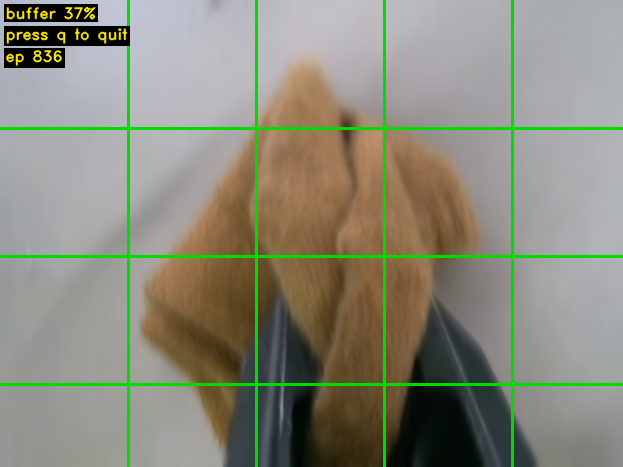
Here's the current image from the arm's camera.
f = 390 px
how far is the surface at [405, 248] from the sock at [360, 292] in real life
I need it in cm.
1.1 centimeters
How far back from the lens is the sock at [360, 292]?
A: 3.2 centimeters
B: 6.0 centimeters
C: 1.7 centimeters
B: 6.0 centimeters
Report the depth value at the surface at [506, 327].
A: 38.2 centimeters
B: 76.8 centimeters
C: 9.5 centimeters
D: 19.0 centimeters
C: 9.5 centimeters
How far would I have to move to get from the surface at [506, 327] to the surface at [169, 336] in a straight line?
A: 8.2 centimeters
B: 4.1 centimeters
A: 8.2 centimeters
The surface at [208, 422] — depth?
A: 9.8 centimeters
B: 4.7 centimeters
A: 9.8 centimeters
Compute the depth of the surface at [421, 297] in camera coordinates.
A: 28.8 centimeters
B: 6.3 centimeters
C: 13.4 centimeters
B: 6.3 centimeters
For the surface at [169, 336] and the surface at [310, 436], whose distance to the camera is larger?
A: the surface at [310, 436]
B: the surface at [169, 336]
B: the surface at [169, 336]
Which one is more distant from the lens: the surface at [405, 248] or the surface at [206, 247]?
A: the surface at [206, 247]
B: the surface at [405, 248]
A: the surface at [206, 247]
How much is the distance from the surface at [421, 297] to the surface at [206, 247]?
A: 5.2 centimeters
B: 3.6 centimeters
A: 5.2 centimeters
